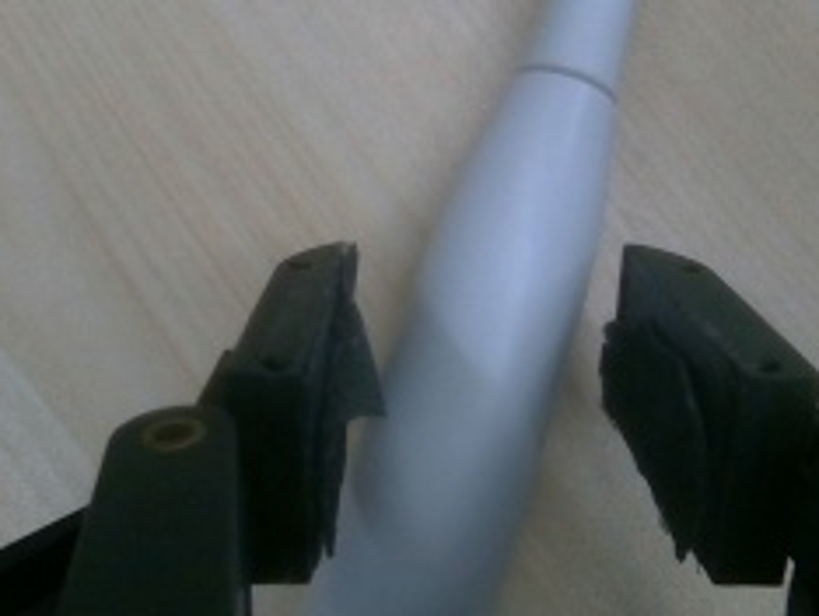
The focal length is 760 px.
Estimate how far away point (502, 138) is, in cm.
9.6
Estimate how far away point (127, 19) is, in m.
0.126
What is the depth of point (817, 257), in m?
0.127
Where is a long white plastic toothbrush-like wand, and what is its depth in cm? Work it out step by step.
Position in the image: (404, 593)
Opposite edges: (434, 236), (587, 287)
Size in the image = √((587 − 434)² + (287 − 236)²) = 161 px
Physical size ≈ 2.0 cm
Distance from the camera = focal length × physical size / size in the image = 760 × 2.0 / 161 = 9.4 cm
